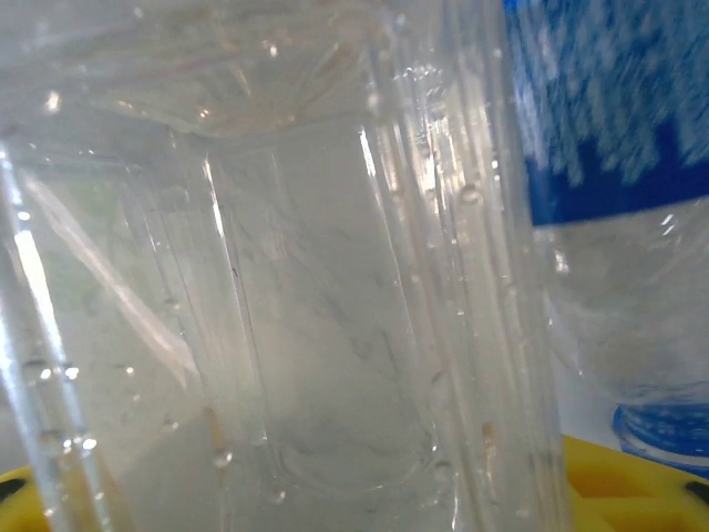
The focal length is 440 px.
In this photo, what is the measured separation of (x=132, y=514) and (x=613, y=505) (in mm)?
65

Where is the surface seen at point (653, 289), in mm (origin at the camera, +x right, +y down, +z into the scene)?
(81, 5, 117)

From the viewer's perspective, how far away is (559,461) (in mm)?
70

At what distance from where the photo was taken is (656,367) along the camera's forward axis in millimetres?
117

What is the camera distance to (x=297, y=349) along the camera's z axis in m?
0.126

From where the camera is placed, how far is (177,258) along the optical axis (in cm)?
12.5

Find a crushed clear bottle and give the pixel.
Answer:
(332, 277)

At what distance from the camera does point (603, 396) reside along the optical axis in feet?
0.400

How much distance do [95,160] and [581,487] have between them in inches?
5.48

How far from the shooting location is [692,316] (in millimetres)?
117

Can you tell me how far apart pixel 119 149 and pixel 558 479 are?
13.4 centimetres

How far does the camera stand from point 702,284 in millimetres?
116

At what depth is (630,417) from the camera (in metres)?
0.122

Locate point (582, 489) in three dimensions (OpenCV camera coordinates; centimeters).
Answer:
(3.3, 3.2, 6.3)
